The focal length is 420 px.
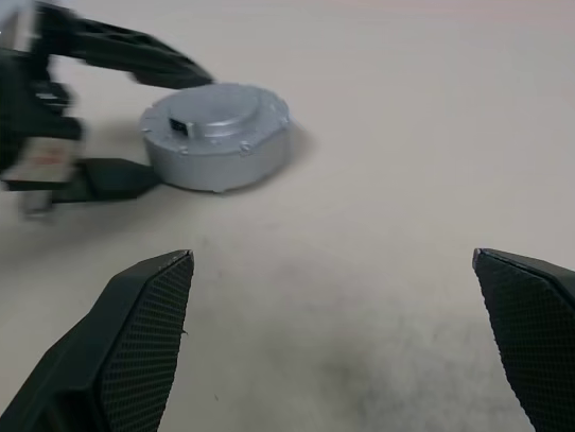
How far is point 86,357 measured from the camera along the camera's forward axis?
0.06 m

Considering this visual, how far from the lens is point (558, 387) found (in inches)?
2.78

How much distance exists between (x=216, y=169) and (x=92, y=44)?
8.8 centimetres

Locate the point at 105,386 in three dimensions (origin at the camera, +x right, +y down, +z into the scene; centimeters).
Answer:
(-2.6, 2.4, 5.8)

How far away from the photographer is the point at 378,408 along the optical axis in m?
0.15

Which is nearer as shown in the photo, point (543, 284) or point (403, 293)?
point (543, 284)

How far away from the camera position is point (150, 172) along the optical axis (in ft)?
0.85

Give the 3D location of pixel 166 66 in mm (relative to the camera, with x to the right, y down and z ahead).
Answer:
(-69, -85, 237)

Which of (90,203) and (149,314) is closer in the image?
(149,314)

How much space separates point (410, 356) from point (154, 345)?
0.12 meters

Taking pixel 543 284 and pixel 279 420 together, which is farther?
pixel 279 420

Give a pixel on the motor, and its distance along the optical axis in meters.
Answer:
(219, 136), 0.242 meters

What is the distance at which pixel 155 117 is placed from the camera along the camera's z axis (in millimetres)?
261

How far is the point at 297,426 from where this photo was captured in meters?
0.15

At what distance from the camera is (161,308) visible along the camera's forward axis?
8.1cm

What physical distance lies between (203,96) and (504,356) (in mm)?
231

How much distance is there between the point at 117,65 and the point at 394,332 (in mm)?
193

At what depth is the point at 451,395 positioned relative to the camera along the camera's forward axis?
151 mm
